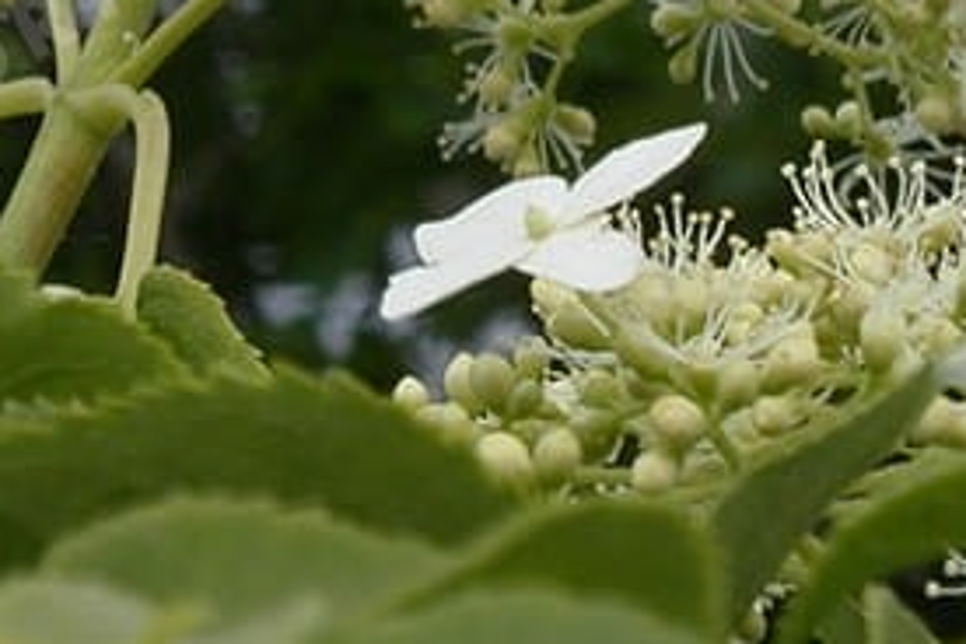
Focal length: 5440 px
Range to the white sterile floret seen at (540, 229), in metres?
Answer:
0.444 m
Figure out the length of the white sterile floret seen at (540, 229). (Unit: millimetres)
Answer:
30 mm
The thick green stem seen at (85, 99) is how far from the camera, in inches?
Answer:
19.0 in
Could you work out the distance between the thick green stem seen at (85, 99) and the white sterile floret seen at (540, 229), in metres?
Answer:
0.055 m
